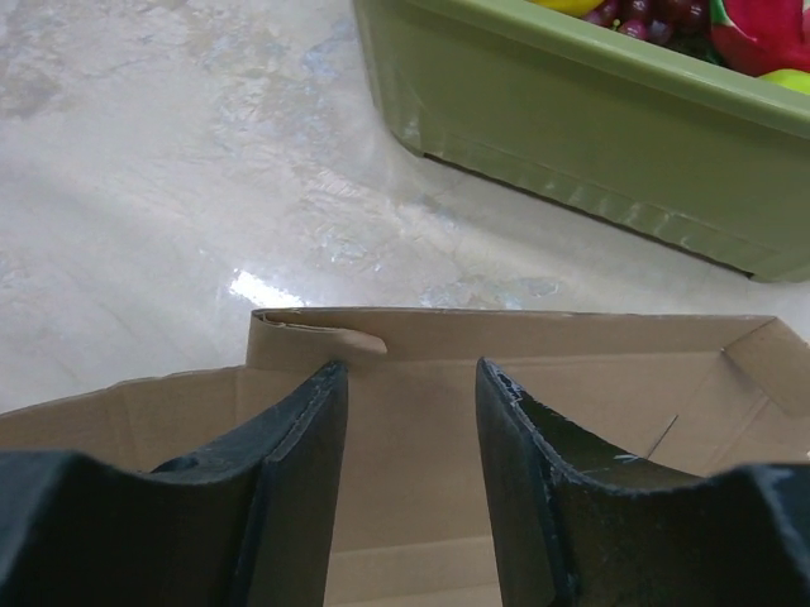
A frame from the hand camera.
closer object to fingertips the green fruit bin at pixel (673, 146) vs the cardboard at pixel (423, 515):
the cardboard
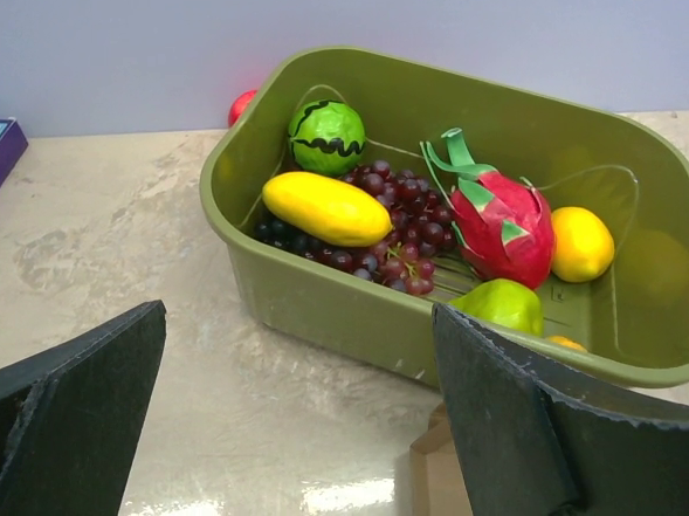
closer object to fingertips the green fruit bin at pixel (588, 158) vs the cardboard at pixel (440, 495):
the cardboard
